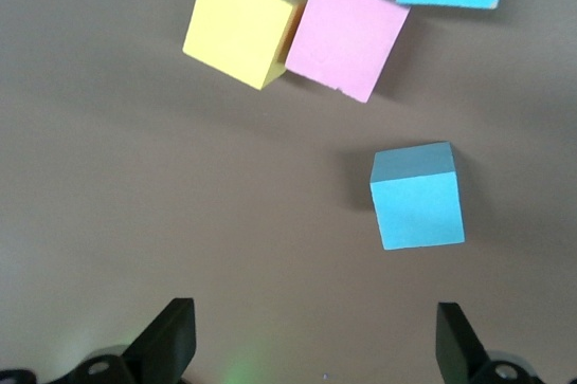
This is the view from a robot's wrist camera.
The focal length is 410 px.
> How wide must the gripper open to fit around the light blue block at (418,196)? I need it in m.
0.062 m.
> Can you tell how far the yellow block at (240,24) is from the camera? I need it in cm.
26.2 cm.
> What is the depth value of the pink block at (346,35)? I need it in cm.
25.8 cm.
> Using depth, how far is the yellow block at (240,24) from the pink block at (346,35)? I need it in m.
0.069 m.
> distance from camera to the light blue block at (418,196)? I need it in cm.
29.6 cm.
